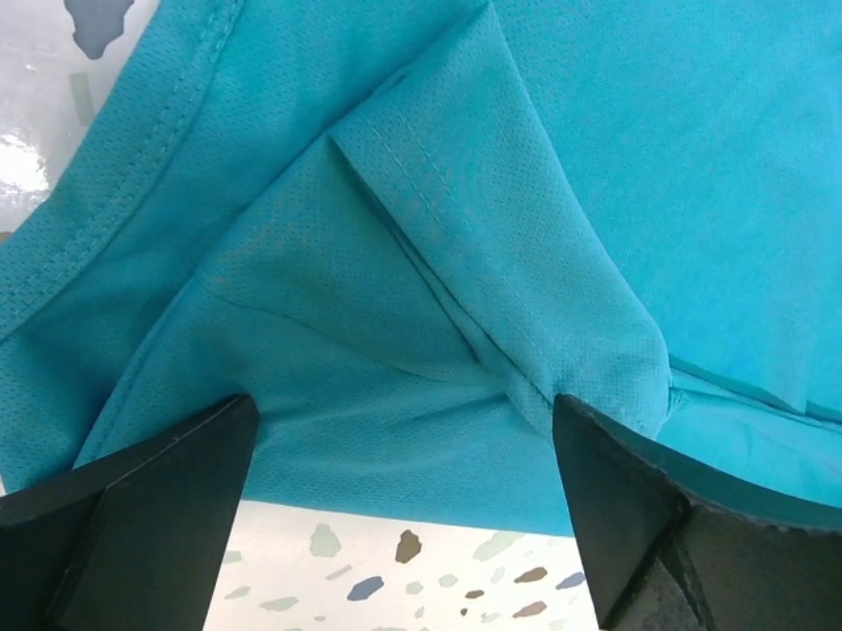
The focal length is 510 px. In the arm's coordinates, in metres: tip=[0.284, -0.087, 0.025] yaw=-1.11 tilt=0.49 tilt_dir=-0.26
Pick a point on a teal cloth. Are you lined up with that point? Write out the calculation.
Teal cloth: pixel (401, 220)
Where the gripper would land: (389, 380)
Error right in the image ≈ 0.004 m
Error up in the image ≈ 0.051 m
Image right, in the arm's axes = (cos(yaw), sin(yaw)) = (cos(-1.11), sin(-1.11)) = (0.445, -0.896)
Image up, in the arm's axes = (-sin(yaw), cos(yaw)) = (0.896, 0.445)
Move = error right * image right + error up * image up = 0.004 * (0.445, -0.896) + 0.051 * (0.896, 0.445) = (0.047, 0.019) m
Target = tip + move = (0.284, -0.087) + (0.047, 0.019) = (0.331, -0.068) m
Length of the move = sqrt(0.047^2 + 0.019^2) = 0.051 m
Lined up (within 0.02 m)? 0.051 >= 0.02, so no
